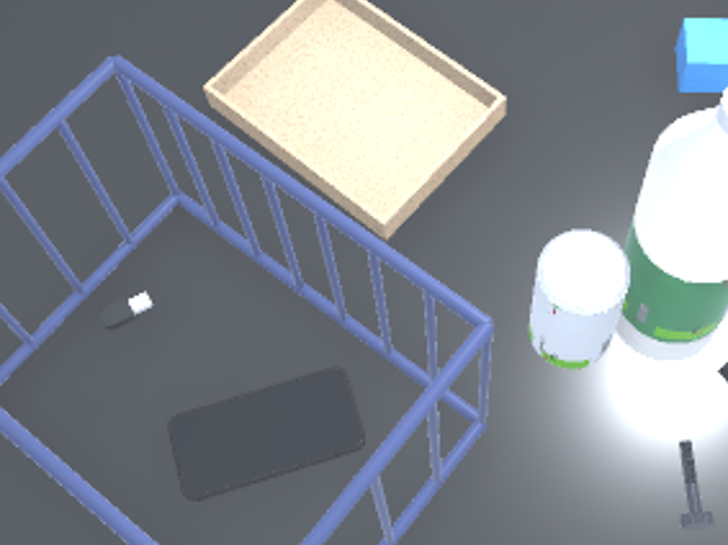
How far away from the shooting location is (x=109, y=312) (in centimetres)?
95.5

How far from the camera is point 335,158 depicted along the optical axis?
1.007m

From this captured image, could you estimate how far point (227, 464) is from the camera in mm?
900

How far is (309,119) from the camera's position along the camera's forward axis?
102.5 centimetres

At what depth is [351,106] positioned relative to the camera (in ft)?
3.371

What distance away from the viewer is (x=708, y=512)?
84.5 cm

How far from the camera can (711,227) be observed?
0.702 m

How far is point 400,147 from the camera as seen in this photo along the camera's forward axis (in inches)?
39.64

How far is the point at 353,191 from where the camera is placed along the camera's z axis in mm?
993
